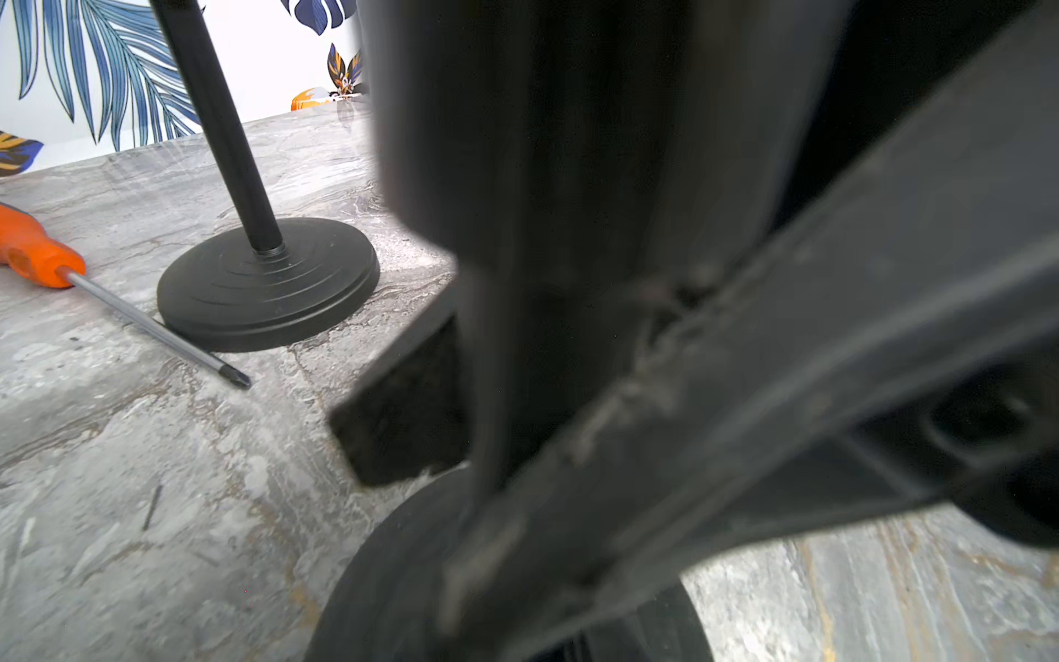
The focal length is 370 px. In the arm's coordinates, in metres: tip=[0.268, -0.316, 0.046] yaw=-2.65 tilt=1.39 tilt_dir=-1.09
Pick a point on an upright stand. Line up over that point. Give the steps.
Upright stand: pixel (269, 280)
Spot straight below the gripper: (516, 583)
Gap right in the picture ~ -0.135 m
Gap up in the picture ~ 0.123 m
Picture right, in the arm's axes = (cos(yaw), sin(yaw)) = (cos(-2.65), sin(-2.65)) = (-0.882, -0.472)
Picture up, in the arm's axes = (-sin(yaw), cos(yaw)) = (0.472, -0.882)
Move = gap right * picture right + gap up * picture up = -0.135 * (-0.882, -0.472) + 0.123 * (0.472, -0.882) = (0.177, -0.045) m
New position = tip + move = (0.268, -0.316) + (0.177, -0.045) = (0.445, -0.361) m
Length of the move = sqrt(0.177**2 + (-0.045)**2) = 0.183 m
Lined up to begin with (within 0.02 m)? 0.183 >= 0.02, so no
